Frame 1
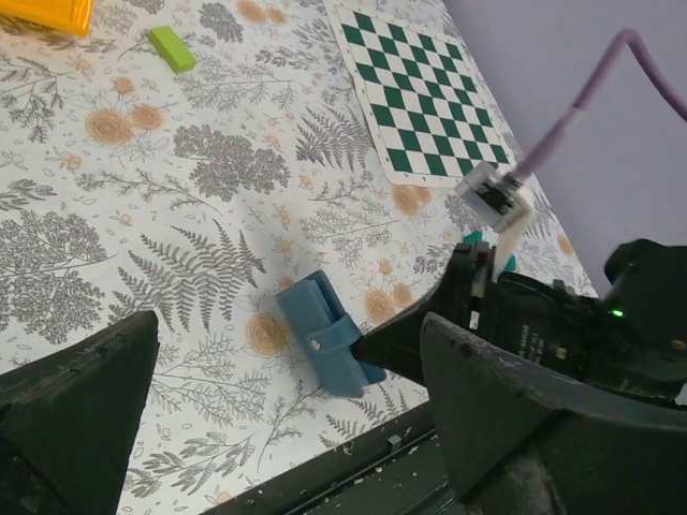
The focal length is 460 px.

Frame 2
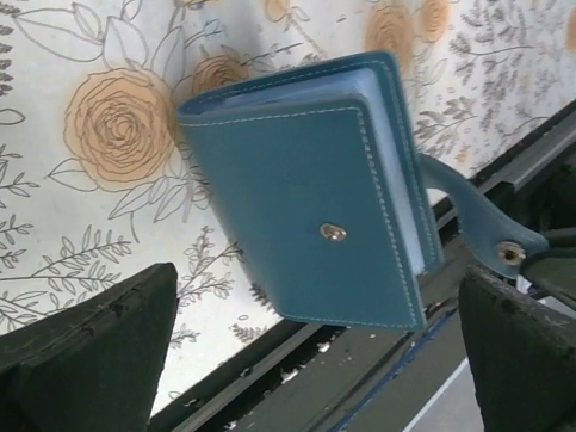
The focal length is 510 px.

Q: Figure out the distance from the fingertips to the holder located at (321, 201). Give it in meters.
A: 0.03 m
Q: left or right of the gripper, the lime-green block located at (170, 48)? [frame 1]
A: left
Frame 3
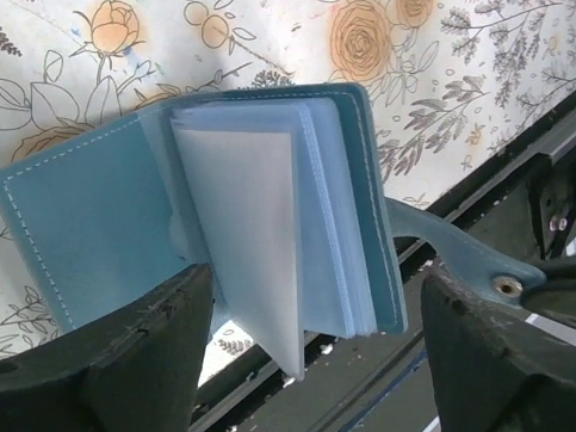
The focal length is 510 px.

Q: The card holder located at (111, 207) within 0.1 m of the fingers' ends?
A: yes
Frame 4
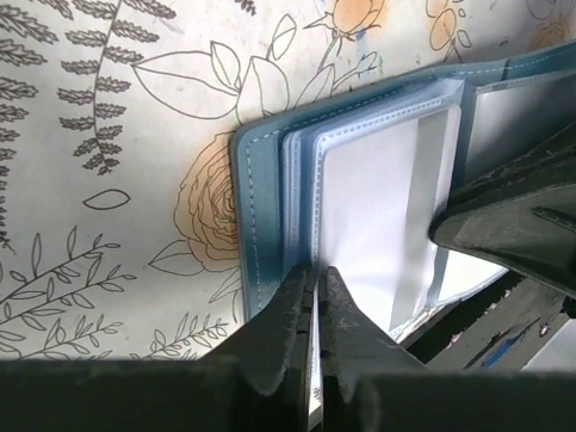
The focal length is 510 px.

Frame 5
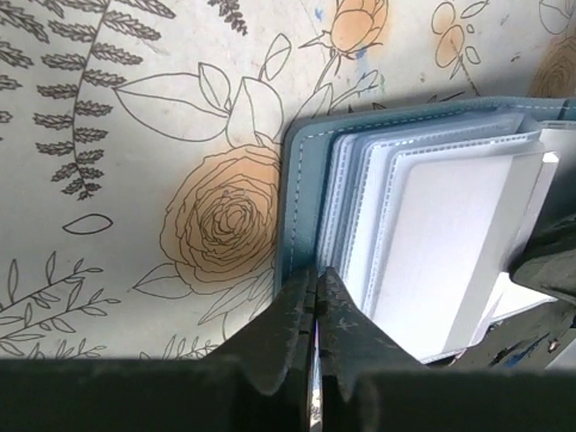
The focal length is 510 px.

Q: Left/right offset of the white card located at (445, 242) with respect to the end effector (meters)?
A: right 0.04 m
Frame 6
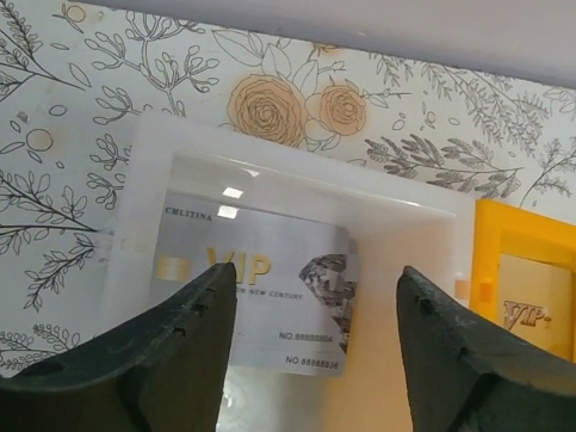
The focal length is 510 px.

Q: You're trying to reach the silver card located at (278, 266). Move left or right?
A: left
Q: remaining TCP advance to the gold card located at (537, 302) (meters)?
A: 0.04 m
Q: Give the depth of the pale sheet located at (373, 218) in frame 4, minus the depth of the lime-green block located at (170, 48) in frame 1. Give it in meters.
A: -0.33 m
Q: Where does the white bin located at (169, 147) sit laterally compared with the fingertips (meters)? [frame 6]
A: left 0.04 m
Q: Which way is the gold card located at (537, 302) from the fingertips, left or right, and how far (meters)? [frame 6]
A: right 0.11 m
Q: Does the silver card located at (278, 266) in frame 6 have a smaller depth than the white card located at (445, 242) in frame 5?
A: no
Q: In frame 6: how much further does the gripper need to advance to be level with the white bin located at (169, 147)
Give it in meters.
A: 0.02 m
